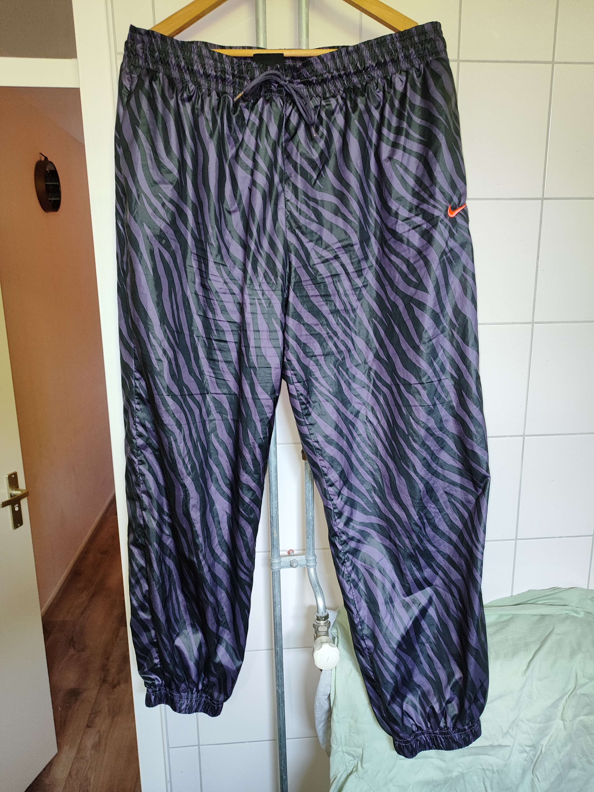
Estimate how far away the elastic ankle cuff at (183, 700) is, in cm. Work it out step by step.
Opposite edges: (145, 697), (222, 705)
Physical span ≈ 13.6 cm
Apparent span = √((222 − 145)² + (705 − 697)²) = 77 px
Focal length ≈ 550 px
Depth = focal length × physical span / apparent span = 550 × 13.6 / 77 = 97.1 cm
